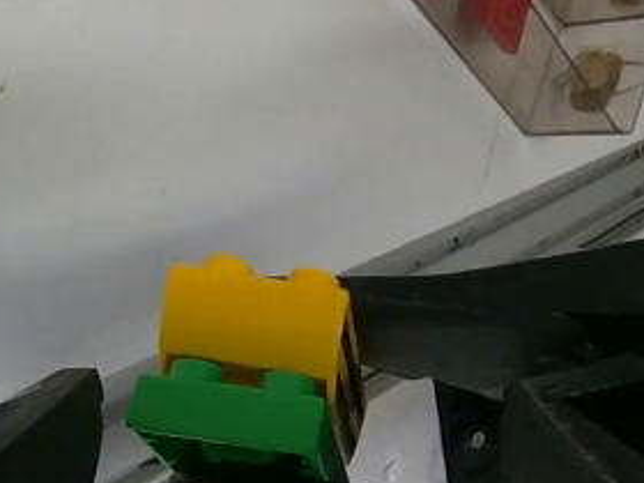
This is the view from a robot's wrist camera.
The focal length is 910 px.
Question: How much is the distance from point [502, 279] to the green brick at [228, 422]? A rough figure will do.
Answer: 2 inches.

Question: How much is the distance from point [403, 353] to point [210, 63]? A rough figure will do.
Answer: 8 inches.

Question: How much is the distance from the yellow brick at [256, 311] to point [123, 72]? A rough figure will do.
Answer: 8 inches.

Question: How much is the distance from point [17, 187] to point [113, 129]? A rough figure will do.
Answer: 2 inches.

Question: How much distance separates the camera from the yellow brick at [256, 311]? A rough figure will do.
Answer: 6 inches.

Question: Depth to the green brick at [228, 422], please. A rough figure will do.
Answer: 6 inches.

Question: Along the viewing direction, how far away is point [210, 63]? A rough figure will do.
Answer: 14 inches.

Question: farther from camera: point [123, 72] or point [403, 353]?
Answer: Point [123, 72].

